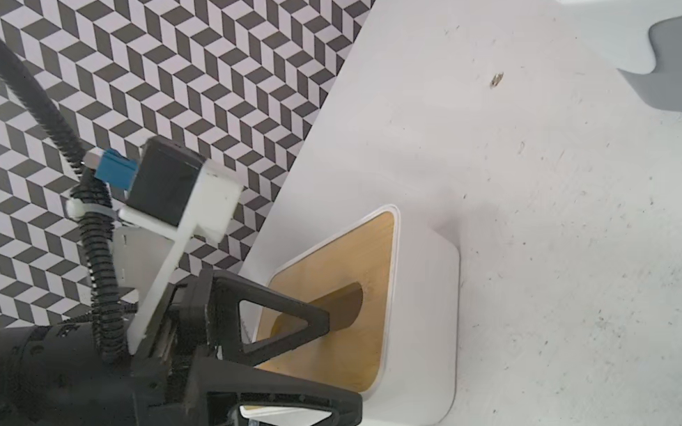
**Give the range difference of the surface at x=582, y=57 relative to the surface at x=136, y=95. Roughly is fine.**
-28 centimetres

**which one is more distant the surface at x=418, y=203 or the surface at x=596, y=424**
the surface at x=418, y=203

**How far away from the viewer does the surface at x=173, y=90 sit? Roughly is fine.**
60 centimetres

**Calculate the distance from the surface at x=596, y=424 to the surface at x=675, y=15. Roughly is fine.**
15 centimetres

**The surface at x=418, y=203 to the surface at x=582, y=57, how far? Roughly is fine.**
13 centimetres

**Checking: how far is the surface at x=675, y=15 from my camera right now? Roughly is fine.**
18 centimetres

